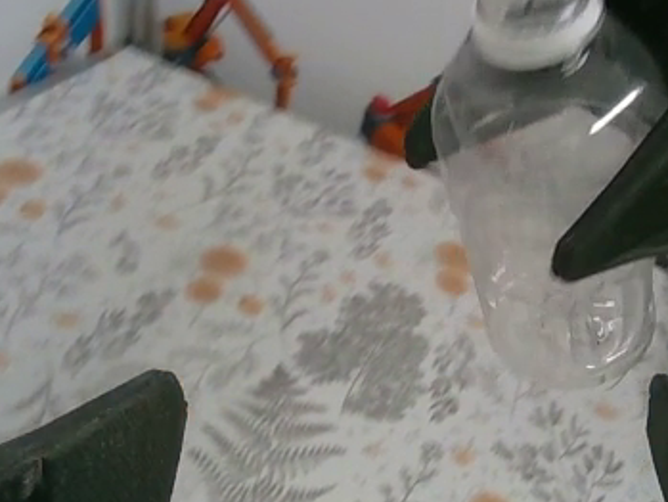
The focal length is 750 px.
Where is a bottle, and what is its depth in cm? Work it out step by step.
Location: (552, 91)
Endpoints: (435, 142), (628, 154)
Size in pixels = √((628 − 435)² + (154 − 142)²) = 193 px
Real size ≈ 5.2 cm
Distance from the camera = focal length × real size / size in pixels = 750 × 5.2 / 193 = 20.2 cm
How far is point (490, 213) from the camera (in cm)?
20.3
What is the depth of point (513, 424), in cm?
57.9
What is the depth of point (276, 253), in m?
0.658
